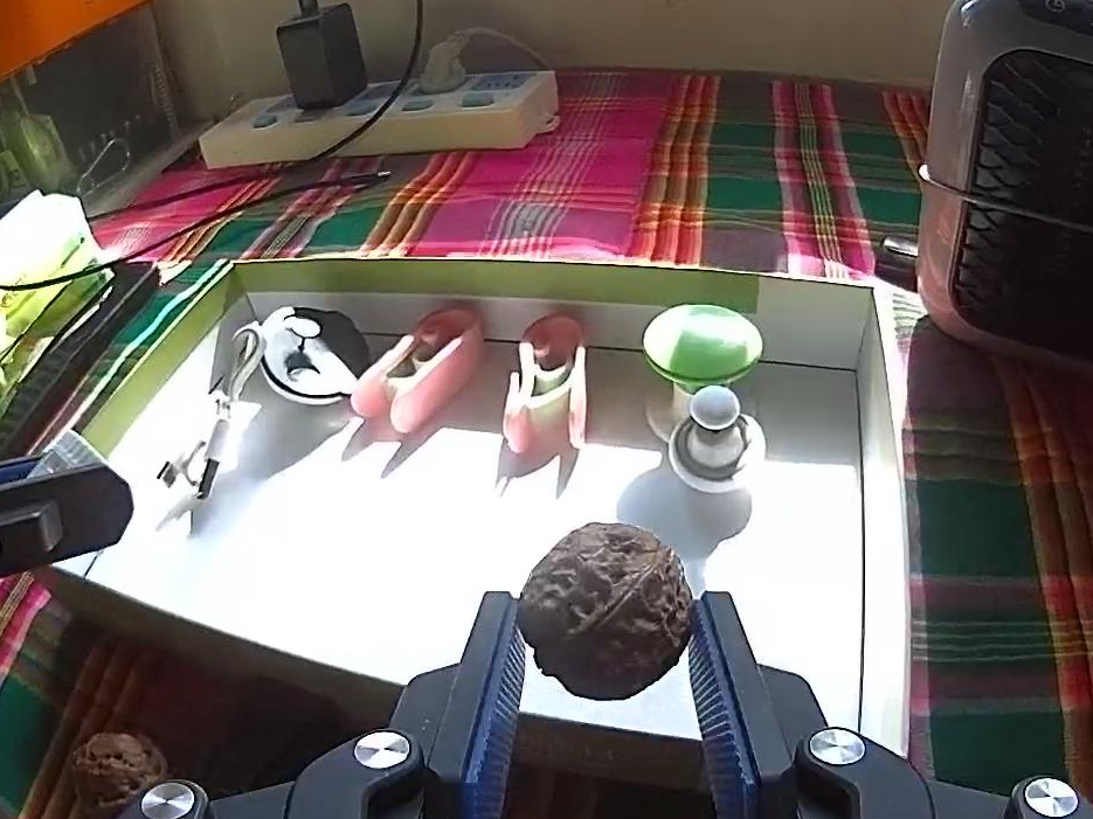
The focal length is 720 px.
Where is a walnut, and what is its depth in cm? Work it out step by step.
Position in the image: (604, 626)
Edges: (545, 675), (672, 548)
Size in the image = √((672 - 545)² + (675 - 548)²) = 180 px
True size ≈ 2.9 cm
Distance from the camera = focal length · true size / size in the image = 720 · 2.9 / 180 = 11.6 cm
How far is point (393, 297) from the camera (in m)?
0.253
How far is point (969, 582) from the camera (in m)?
0.174
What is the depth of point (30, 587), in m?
0.196
